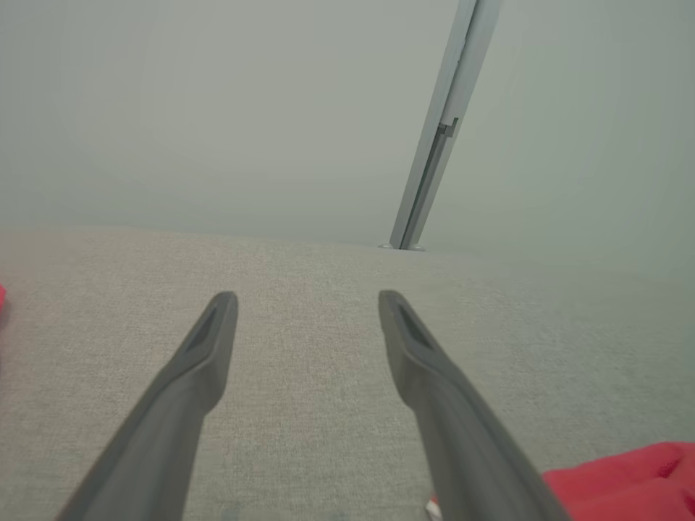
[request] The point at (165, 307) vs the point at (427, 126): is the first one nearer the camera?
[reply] yes
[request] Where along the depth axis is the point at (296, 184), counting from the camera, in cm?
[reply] 64.8 cm
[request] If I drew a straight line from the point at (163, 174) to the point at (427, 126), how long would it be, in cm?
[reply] 47.1 cm
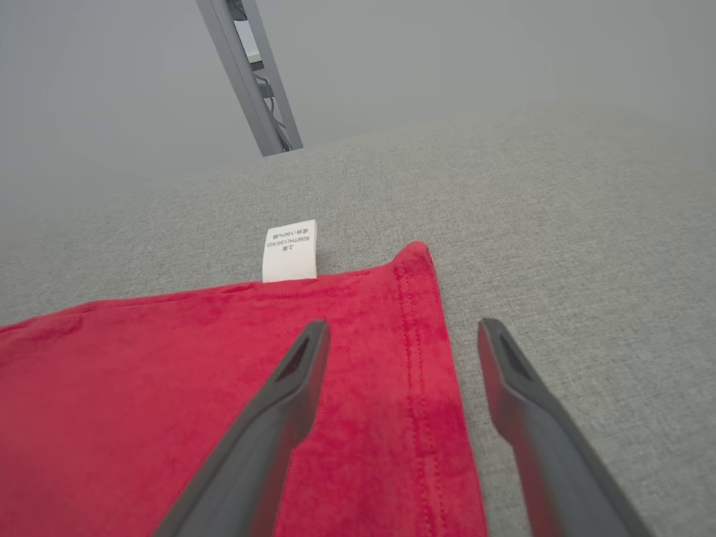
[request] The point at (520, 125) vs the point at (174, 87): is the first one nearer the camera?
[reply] yes
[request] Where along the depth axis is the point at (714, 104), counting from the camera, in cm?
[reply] 60.1 cm
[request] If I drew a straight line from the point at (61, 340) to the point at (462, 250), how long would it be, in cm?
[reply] 20.1 cm
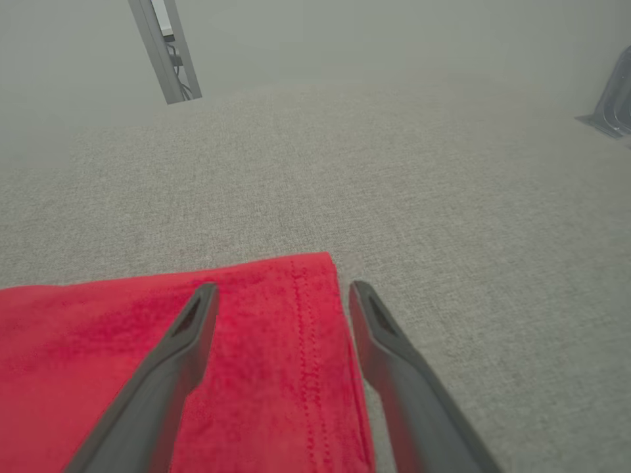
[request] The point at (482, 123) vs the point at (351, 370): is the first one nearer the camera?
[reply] no
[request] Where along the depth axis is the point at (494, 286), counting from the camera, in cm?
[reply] 14.9 cm
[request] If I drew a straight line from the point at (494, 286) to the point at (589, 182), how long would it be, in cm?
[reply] 11.2 cm
